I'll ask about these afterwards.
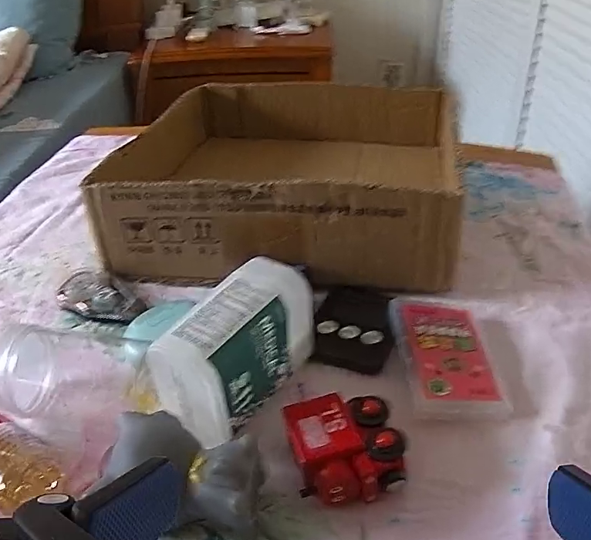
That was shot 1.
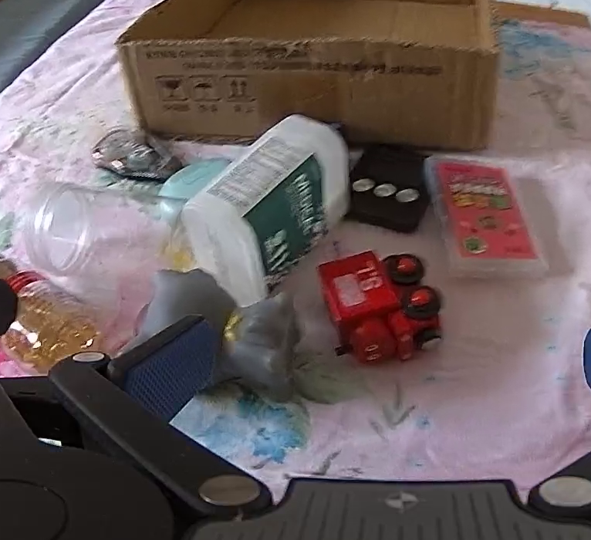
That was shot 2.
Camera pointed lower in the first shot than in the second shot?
no
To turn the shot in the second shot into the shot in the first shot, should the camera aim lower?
no
